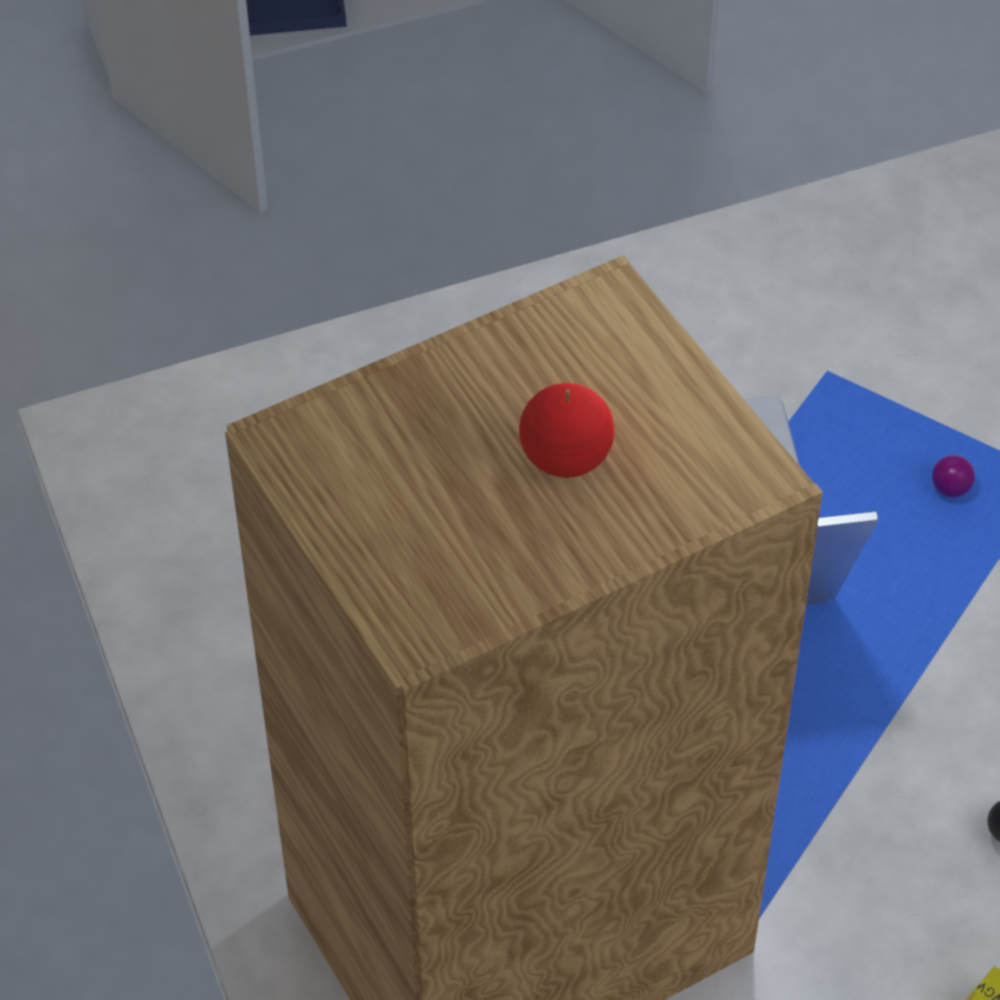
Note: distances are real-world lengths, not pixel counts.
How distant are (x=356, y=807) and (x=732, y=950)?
45.3 centimetres

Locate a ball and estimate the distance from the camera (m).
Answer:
(953, 476), 2.404 m

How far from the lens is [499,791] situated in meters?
1.72

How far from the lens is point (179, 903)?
2.98m

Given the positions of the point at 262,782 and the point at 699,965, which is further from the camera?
the point at 262,782

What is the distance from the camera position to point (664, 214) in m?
3.67

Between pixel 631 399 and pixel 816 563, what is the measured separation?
57.4 centimetres

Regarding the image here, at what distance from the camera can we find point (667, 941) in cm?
203.0

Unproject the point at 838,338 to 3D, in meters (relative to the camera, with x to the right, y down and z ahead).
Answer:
(0.335, -0.160, 2.560)

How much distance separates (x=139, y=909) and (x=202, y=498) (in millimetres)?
733

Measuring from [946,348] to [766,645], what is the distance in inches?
33.92

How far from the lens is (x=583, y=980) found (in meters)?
2.00

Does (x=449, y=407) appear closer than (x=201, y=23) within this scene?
Yes

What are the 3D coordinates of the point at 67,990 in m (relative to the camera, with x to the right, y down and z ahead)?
(-0.487, 0.553, 2.917)

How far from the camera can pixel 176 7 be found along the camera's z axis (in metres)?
3.50

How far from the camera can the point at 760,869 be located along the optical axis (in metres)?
2.03

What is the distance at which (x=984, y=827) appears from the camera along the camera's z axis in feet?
7.25

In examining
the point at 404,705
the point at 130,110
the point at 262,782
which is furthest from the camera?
the point at 130,110
